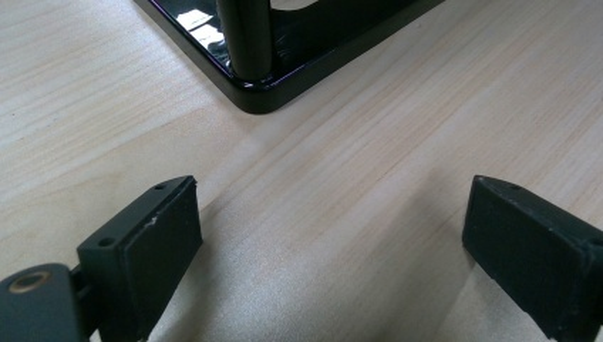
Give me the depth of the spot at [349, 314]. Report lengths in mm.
91 millimetres.
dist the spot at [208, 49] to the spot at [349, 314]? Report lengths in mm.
110 millimetres.
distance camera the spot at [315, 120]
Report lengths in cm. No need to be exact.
12 centimetres.
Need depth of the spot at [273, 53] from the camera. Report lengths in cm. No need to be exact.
11 centimetres.
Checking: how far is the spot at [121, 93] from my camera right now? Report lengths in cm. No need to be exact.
13 centimetres.
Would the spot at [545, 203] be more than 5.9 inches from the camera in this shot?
Nope.
